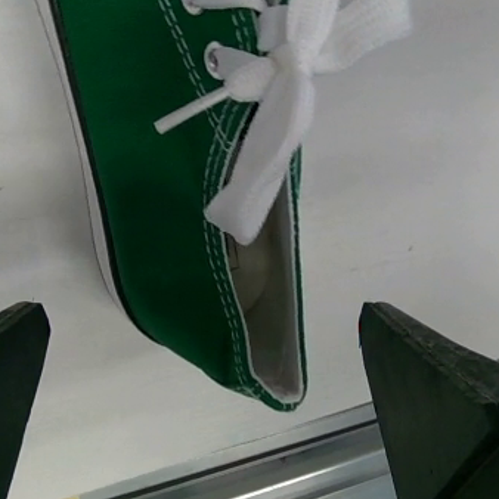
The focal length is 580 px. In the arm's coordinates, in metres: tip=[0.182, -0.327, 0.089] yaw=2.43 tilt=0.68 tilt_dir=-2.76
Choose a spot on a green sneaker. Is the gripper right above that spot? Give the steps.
Green sneaker: pixel (195, 6)
Going straight down, the gripper lands at: (160, 266)
Offset right in the picture ≈ 0.006 m
Offset up in the picture ≈ 0.077 m
Picture right, in the arm's axes = (cos(yaw), sin(yaw)) = (cos(2.43), sin(2.43)) = (-0.757, 0.653)
Picture up, in the arm's axes = (-sin(yaw), cos(yaw)) = (-0.653, -0.757)
Move = offset right × picture right + offset up × picture up = 0.006 × (-0.757, 0.653) + 0.077 × (-0.653, -0.757) = (-0.055, -0.054) m
New position = tip + move = (0.182, -0.327) + (-0.055, -0.054) = (0.127, -0.381) m
Length of the move = √((-0.055)² + (-0.054)²) = 0.077 m
Lined up (within 0.02 m)? 0.077 ≥ 0.02, so no
